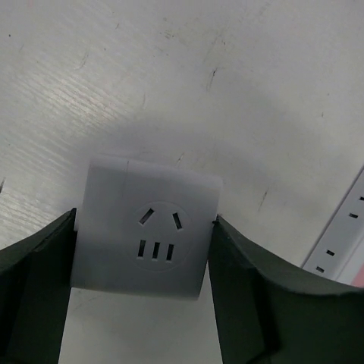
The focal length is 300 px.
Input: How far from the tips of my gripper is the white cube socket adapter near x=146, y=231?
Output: Around 0.9in.
